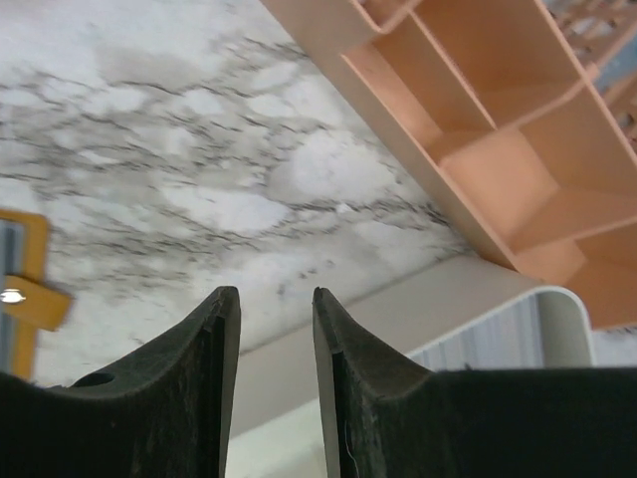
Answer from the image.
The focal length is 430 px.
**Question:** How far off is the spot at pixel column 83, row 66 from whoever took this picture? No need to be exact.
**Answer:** Approximately 22 centimeters.

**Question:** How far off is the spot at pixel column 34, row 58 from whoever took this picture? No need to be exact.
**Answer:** Approximately 21 centimeters.

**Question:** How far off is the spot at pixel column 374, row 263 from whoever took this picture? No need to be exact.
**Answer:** Approximately 29 centimeters.

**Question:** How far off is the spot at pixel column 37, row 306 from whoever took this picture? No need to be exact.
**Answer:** Approximately 23 centimeters.

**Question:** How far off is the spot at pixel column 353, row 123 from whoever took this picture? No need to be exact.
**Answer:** Approximately 27 centimeters.

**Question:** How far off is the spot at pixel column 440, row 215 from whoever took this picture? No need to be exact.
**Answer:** Approximately 30 centimeters.

